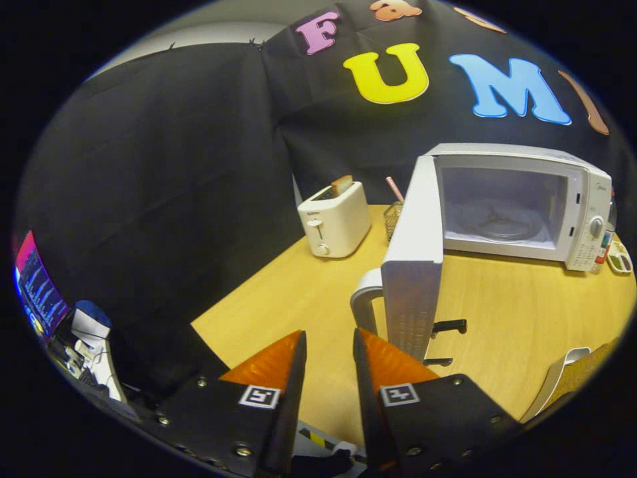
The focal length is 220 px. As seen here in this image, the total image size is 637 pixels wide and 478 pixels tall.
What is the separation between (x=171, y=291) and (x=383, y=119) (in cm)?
109.1

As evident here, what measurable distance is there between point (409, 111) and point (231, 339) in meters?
0.90

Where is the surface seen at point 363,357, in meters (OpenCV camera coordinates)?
(0.023, 0.072, 0.098)

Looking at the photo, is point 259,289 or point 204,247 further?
point 204,247

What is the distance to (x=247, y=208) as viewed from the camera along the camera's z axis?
889mm

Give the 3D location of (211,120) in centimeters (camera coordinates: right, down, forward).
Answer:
(-44.8, -56.1, 68.6)

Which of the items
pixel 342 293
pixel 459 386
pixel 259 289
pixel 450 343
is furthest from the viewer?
pixel 259 289

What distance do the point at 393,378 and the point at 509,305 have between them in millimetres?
328

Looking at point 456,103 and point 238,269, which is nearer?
point 456,103

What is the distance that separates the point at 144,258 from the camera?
60.8 cm

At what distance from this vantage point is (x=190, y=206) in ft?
2.36

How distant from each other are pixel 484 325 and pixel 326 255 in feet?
1.40

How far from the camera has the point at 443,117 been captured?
1.660ft

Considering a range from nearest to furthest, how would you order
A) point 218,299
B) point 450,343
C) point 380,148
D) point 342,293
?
point 450,343 < point 342,293 < point 380,148 < point 218,299

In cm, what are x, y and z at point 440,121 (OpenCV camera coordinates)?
(38.3, -44.6, 52.2)

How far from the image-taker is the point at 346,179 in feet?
1.93

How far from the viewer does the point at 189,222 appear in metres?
0.73

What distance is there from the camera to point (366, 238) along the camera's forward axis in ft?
2.03

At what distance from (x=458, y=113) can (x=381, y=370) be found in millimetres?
764

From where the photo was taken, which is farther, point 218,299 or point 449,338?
point 218,299

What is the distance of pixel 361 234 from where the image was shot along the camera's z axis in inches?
23.92

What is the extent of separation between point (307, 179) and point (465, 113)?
2.547ft

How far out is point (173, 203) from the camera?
26.40 inches
